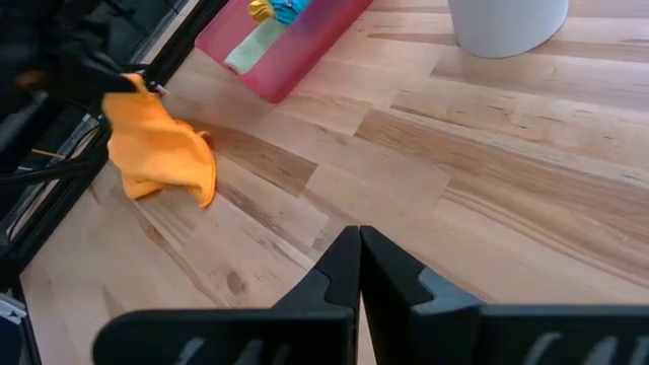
Q1. Depth reading at the spot at (x=512, y=103)? Roughly is fine.
A1. about 29 cm

Q2. Work out how far the spot at (x=17, y=226) is from the spot at (x=519, y=32). Roughly is fine.
A2. about 88 cm

Q3. What is the depth value of the spot at (x=608, y=71)? Roughly is fine.
A3. about 26 cm

